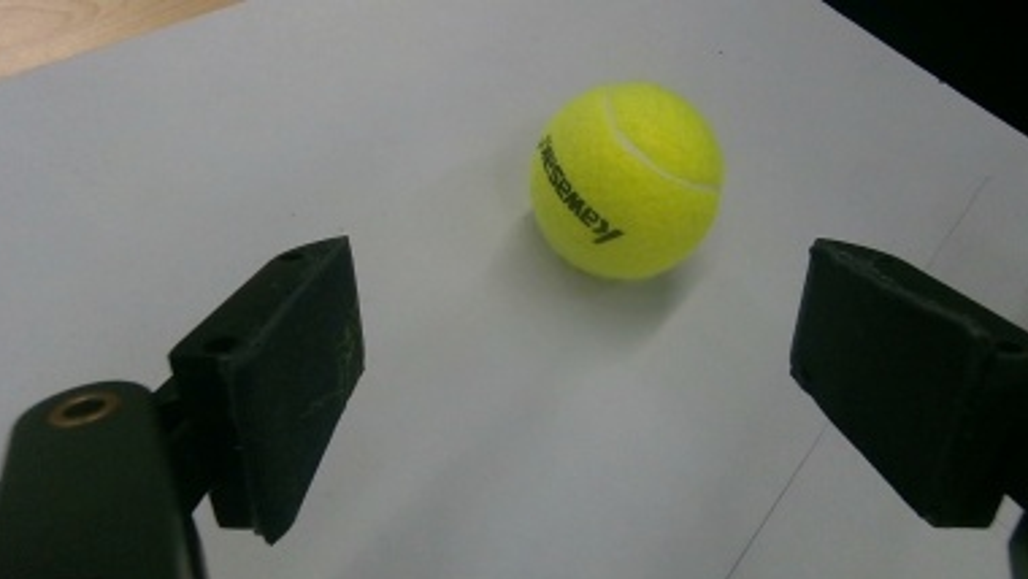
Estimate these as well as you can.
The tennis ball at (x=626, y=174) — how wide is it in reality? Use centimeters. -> ~6.2 centimeters
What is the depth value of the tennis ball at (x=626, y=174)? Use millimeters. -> ~177 millimeters
